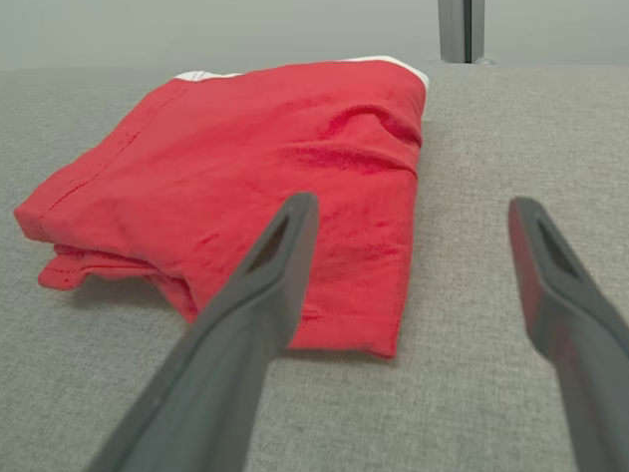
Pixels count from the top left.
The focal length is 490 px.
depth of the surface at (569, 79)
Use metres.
0.330 meters.
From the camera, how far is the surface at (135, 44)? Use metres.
0.867 meters.
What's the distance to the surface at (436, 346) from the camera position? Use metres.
0.184 meters.
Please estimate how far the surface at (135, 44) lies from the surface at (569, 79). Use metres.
0.758 meters.
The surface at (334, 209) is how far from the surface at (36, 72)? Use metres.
0.504 meters.
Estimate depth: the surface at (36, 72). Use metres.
0.564 meters.
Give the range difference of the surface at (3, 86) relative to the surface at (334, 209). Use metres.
0.333 meters.
